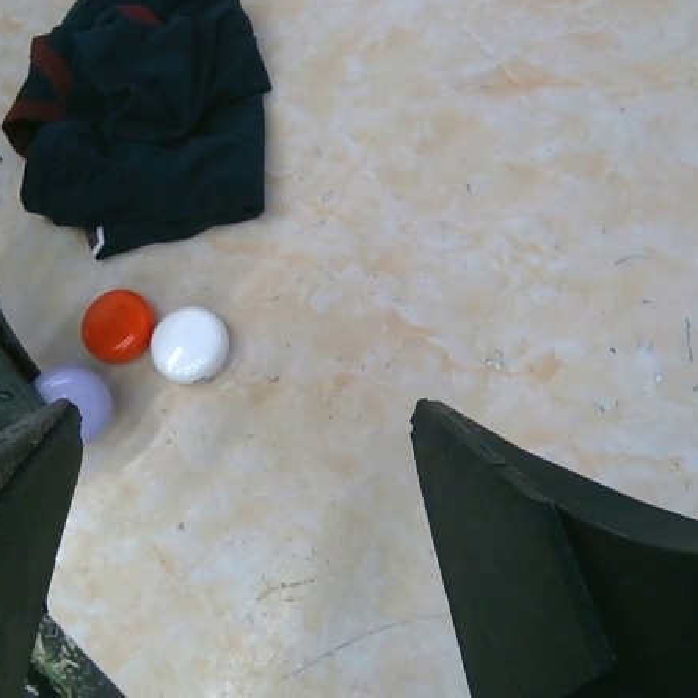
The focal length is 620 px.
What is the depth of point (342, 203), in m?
0.41
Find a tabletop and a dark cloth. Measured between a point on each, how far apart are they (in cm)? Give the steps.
Tabletop: at (518, 181), depth ≈ 38.9 cm
Dark cloth: at (151, 93), depth ≈ 40.8 cm
Gap across the image ≈ 24.5 cm
Depth gap = 40.8 − 38.9 = 1.9 cm
Straight-line distance = √(gap across the image² + depth gap²) = √(24.5² + 1.9²) = 24.6 cm
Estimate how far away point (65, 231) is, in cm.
45.4
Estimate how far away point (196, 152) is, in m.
0.40
